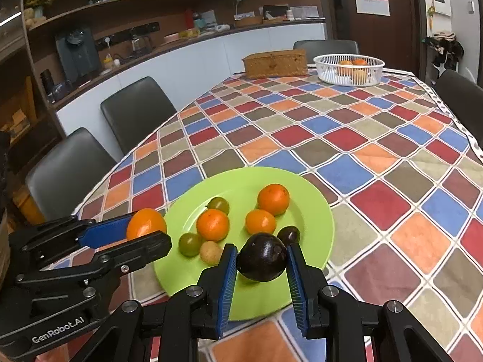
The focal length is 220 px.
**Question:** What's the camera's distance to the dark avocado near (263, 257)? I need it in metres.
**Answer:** Its depth is about 0.112m.

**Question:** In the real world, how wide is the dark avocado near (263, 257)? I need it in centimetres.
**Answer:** I'd say 2.6cm.

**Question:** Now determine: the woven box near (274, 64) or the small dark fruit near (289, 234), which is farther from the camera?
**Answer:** I think the woven box.

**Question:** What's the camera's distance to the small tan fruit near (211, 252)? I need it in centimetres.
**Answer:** Its depth is about 22.3cm.

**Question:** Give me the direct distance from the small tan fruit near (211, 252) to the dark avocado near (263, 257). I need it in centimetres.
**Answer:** I get 12.7cm.

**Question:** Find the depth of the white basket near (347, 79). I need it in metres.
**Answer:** 0.622m, roughly.

